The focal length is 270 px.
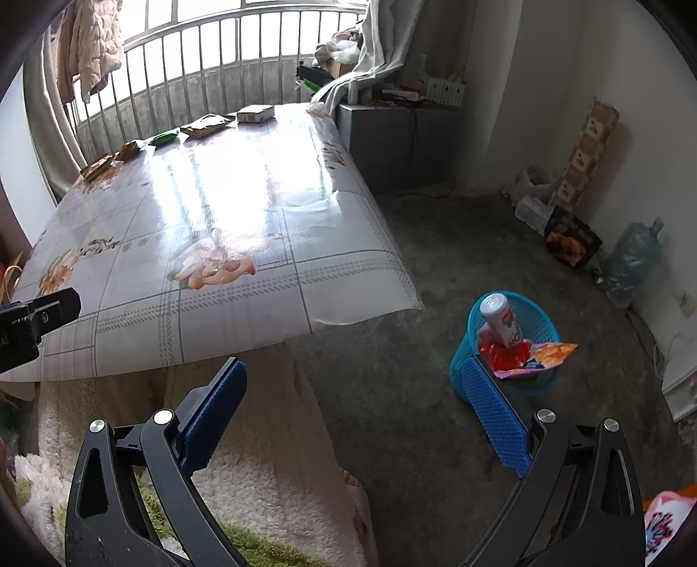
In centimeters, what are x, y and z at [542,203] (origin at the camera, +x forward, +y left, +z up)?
(110.9, -98.0, 44.6)

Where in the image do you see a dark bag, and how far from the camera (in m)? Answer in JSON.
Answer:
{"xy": [571, 242], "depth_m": 0.917}

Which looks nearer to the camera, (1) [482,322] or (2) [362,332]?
(1) [482,322]

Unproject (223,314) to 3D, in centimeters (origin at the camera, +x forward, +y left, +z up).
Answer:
(18.6, 10.1, -2.1)

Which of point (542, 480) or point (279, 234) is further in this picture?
point (279, 234)

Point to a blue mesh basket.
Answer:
(540, 322)

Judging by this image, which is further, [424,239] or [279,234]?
[424,239]

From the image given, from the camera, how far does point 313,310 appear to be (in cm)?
19.4

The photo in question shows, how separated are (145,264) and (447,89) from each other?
1259 millimetres

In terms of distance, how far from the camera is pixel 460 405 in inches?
24.13

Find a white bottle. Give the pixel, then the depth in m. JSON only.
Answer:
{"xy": [499, 318], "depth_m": 0.496}

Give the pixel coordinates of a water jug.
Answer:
[630, 261]

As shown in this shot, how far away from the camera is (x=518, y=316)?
58.3cm

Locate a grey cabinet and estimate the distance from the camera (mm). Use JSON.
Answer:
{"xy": [392, 144], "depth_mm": 962}

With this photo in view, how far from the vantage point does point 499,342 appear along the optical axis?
0.53 m

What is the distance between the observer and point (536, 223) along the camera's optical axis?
1.10m

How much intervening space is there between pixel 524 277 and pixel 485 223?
0.33m

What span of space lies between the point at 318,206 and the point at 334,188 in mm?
41

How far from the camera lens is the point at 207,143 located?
1.334ft

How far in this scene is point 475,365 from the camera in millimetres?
98

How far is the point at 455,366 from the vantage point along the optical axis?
2.056 ft

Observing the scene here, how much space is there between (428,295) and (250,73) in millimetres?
2081
